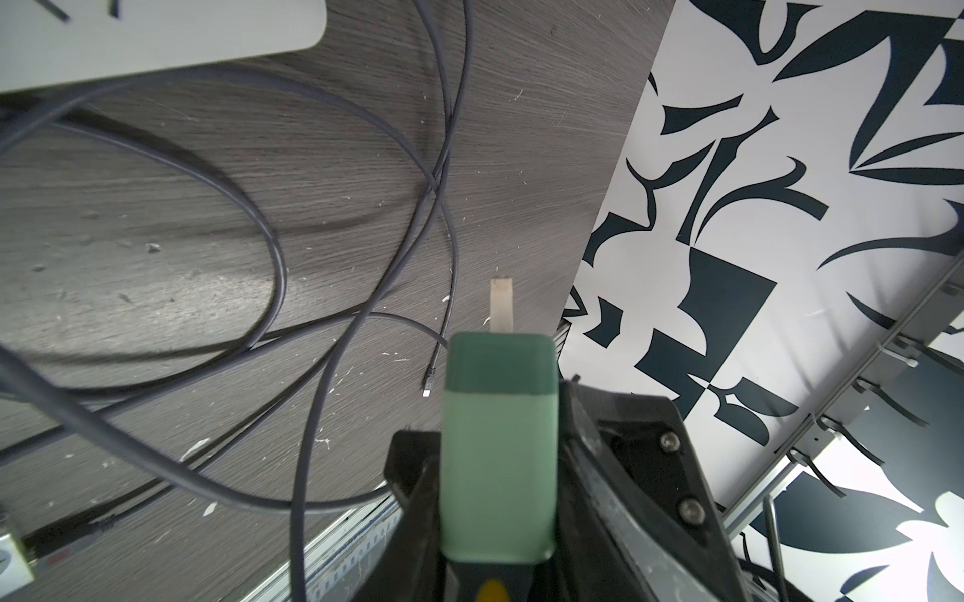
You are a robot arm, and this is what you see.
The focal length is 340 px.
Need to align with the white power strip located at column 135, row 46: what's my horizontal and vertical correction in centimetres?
10.8 left and 10.4 up
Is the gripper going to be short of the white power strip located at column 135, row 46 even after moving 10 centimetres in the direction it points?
No
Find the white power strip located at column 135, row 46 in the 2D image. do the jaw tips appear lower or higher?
Lower
